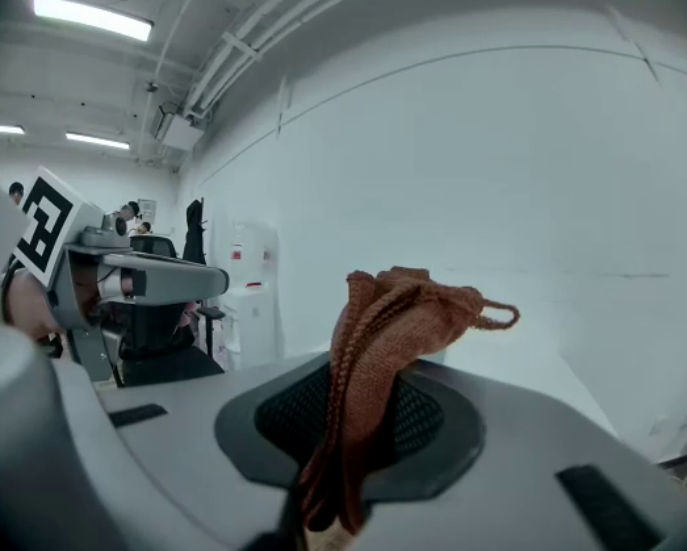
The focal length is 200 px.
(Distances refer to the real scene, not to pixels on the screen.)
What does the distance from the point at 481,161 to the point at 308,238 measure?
1.008 meters

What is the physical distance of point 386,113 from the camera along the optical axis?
84.1 centimetres

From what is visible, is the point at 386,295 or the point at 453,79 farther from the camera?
the point at 453,79

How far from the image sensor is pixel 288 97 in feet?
4.375

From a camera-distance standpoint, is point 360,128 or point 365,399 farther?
point 360,128

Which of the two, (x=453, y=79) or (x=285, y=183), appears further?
(x=285, y=183)

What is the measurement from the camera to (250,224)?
4.258 ft

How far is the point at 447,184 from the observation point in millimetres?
716

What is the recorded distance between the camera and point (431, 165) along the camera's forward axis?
74.6cm

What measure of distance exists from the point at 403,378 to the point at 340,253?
1006mm

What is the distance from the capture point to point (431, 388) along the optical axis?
66mm

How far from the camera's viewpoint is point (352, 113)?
0.964m

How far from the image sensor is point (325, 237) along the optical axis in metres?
1.127

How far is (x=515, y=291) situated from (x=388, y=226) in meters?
0.605

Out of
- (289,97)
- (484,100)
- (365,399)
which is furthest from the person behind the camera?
(289,97)

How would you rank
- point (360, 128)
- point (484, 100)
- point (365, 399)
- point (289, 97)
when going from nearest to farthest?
1. point (365, 399)
2. point (484, 100)
3. point (360, 128)
4. point (289, 97)

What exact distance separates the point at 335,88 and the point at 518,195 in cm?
130.8

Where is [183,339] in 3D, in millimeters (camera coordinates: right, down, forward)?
(-1049, 437, 1109)

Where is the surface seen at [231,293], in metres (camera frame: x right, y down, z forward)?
(-0.744, 0.131, 1.252)

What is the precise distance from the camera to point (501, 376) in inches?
24.60

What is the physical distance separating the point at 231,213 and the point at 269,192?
28.41 inches

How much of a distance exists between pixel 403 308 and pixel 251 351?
1.499m

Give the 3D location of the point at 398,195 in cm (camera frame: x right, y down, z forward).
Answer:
(25.4, -37.2, 85.1)
